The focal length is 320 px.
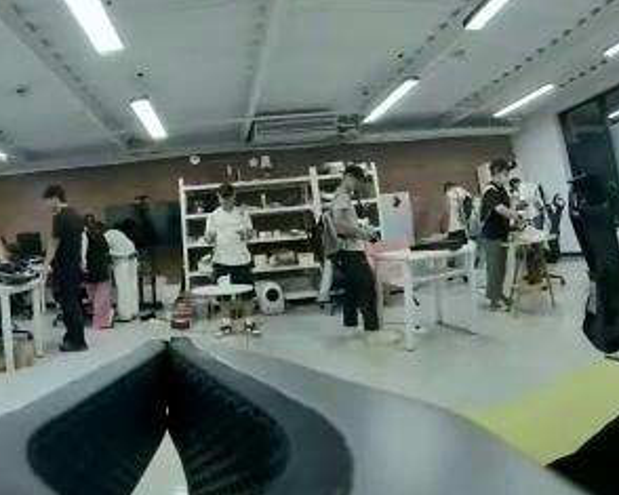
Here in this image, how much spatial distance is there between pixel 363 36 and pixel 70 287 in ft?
13.020

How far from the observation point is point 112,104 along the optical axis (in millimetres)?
3119

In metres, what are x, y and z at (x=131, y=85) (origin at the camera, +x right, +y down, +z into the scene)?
(-1.848, -1.785, 2.816)

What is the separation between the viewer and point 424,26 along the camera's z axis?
2.981 meters

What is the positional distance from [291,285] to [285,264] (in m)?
0.517

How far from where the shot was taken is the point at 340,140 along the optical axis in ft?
16.955

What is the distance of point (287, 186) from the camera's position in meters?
4.997

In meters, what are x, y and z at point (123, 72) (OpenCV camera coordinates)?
(-1.789, -1.790, 2.538)

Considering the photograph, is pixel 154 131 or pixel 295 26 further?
pixel 154 131

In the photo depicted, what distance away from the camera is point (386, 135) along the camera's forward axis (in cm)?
533.8

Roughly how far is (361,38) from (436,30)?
848 millimetres

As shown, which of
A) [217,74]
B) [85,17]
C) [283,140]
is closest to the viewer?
[85,17]

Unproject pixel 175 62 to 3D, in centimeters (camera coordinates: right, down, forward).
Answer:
(-121.6, -185.2, 264.4)

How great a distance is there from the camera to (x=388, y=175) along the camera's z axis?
5427mm

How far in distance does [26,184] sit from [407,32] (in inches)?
218.84

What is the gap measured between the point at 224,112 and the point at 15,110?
284.9 cm

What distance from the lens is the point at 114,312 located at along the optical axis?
371.7 cm

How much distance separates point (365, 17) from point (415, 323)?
3067mm

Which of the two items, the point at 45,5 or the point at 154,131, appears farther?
the point at 154,131

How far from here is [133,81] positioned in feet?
9.032

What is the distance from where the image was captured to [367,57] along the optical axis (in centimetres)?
345.6

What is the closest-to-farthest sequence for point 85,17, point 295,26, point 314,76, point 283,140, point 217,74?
point 85,17 < point 295,26 < point 217,74 < point 314,76 < point 283,140

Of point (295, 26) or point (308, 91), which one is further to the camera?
point (308, 91)
